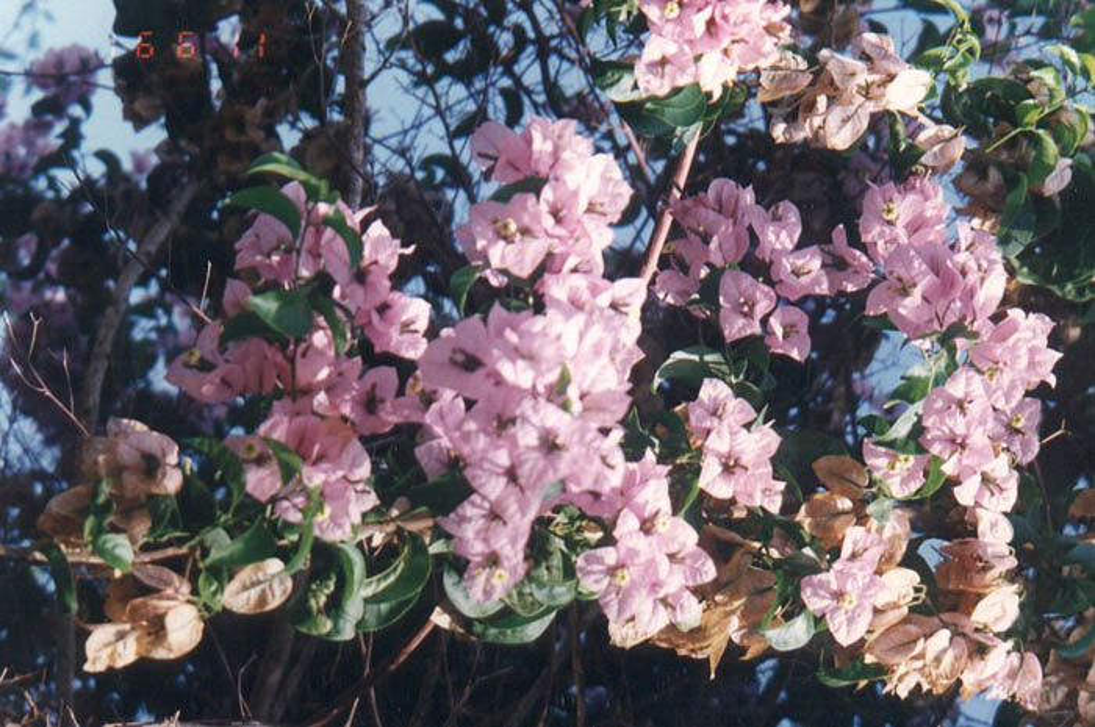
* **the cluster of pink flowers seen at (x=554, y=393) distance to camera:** 101 cm
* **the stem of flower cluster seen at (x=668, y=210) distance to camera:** 130 cm
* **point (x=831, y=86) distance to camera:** 128 cm
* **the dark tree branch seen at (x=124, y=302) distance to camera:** 151 cm
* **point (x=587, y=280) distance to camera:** 108 cm
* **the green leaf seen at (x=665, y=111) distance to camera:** 123 cm
